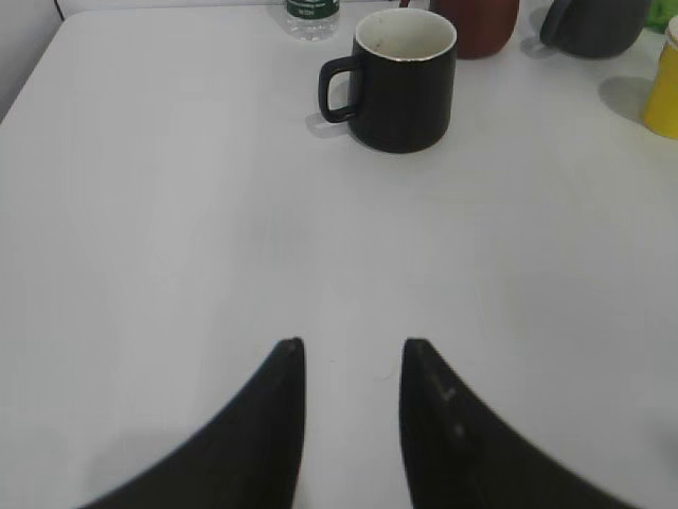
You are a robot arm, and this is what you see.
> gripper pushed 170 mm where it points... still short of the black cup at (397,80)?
yes
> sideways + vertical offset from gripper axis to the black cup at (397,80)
right: 41 mm, then up: 43 mm
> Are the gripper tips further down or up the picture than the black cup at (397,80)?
down
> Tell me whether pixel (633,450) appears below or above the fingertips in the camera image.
below
